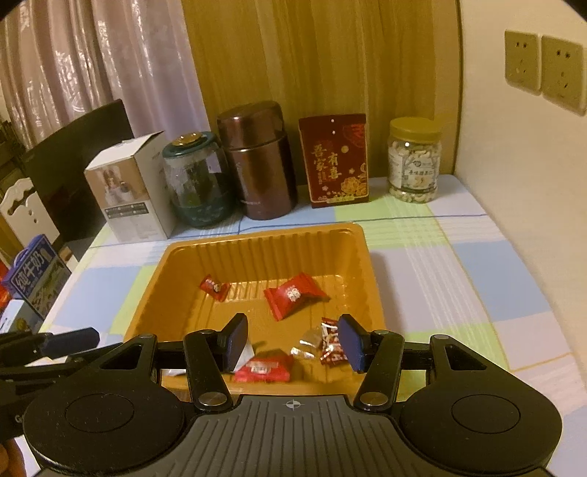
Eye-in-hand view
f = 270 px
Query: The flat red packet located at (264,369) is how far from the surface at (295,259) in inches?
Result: 6.4
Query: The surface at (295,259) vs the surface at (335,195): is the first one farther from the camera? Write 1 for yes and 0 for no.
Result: 0
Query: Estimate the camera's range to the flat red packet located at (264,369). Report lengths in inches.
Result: 9.1
